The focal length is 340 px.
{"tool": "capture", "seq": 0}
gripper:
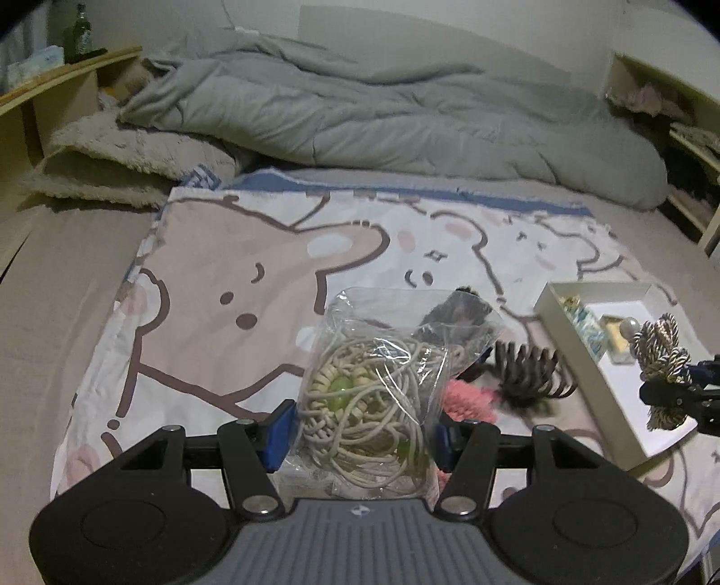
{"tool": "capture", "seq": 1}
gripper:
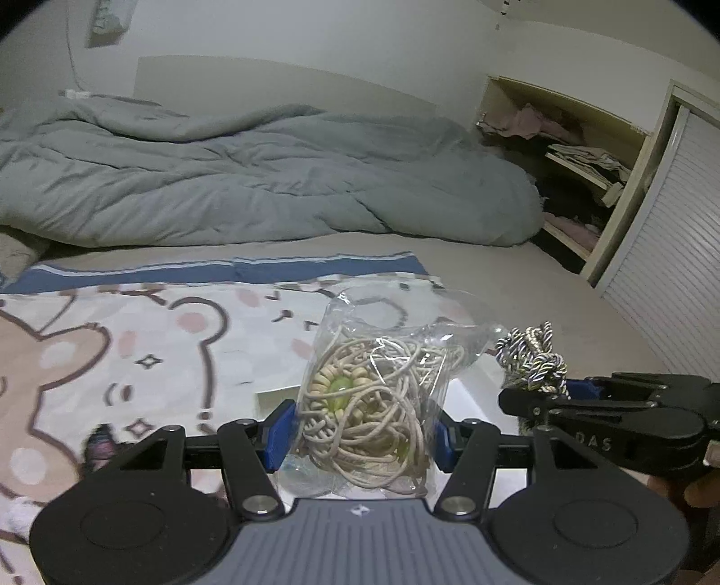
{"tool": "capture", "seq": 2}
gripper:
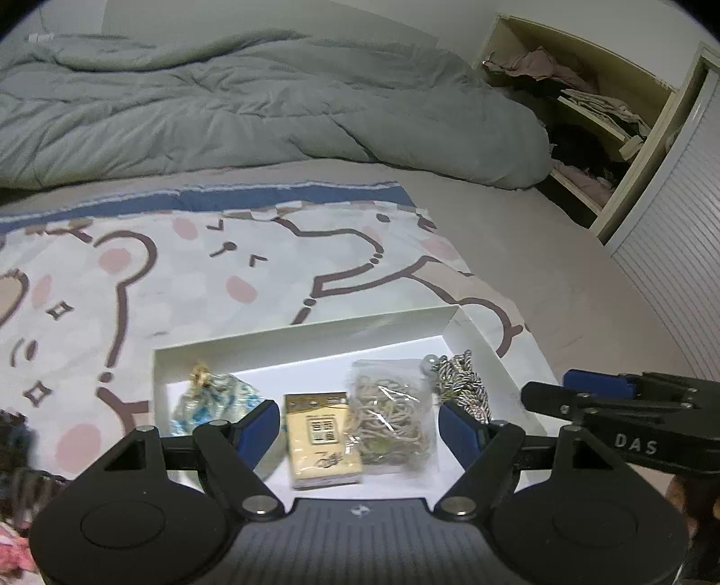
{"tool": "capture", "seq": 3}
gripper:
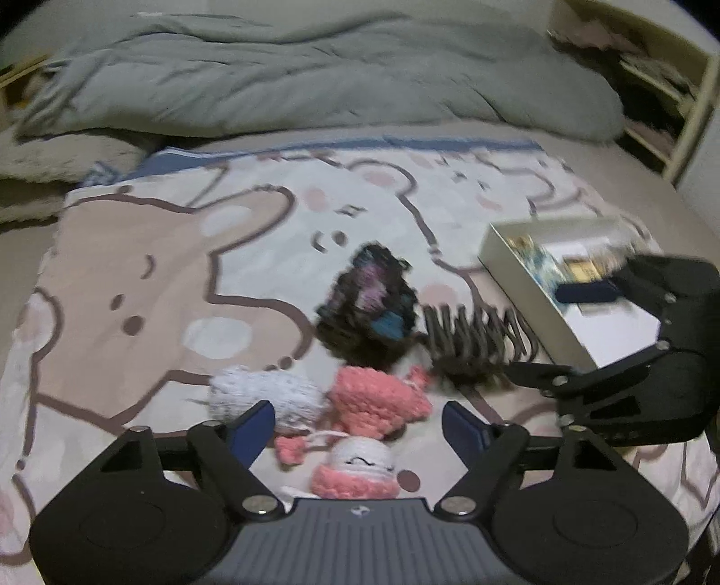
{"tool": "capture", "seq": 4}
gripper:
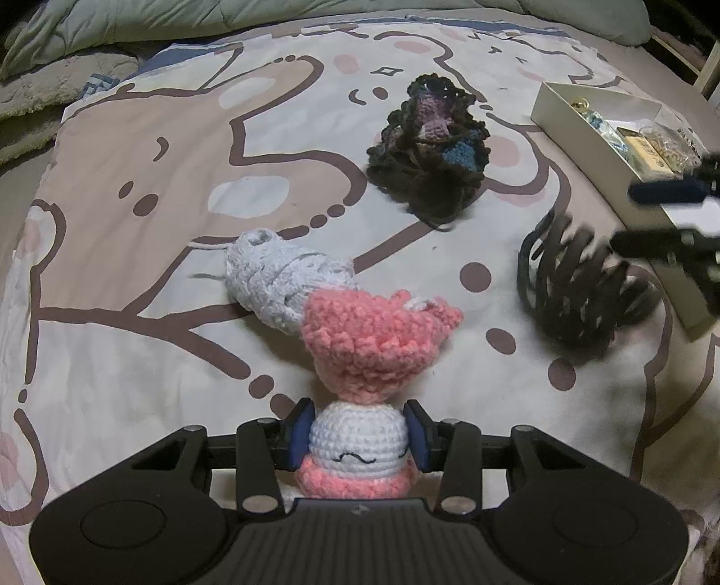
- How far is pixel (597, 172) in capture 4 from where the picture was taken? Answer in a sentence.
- I'd say 228 mm.
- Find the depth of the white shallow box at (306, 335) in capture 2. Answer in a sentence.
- The camera is 300 mm from the white shallow box at (306, 335) in capture 2.
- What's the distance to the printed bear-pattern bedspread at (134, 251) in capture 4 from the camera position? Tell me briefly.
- About 209 mm from the camera.
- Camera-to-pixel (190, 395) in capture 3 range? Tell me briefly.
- Looks like 244 mm.
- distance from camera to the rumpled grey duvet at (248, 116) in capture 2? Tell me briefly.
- About 535 mm from the camera.
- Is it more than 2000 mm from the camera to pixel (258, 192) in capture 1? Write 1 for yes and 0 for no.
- 0
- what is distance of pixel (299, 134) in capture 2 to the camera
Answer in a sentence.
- I'd estimate 591 mm.
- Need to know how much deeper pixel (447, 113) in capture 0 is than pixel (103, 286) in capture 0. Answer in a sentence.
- I'd say 414 mm.
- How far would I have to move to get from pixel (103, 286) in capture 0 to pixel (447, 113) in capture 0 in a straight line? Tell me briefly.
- 932 mm or so.
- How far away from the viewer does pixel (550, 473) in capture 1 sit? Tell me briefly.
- Roughly 67 mm.
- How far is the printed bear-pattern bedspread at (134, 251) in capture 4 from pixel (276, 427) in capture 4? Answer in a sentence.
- I get 197 mm.
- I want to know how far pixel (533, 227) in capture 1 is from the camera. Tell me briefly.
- Approximately 1083 mm.
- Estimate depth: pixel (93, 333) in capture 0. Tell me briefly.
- Somewhere near 327 mm.
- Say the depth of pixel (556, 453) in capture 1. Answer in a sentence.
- It's about 82 mm away.
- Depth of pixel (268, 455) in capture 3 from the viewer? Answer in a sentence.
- It's about 227 mm away.
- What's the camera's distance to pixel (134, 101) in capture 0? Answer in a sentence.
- Its depth is about 394 mm.
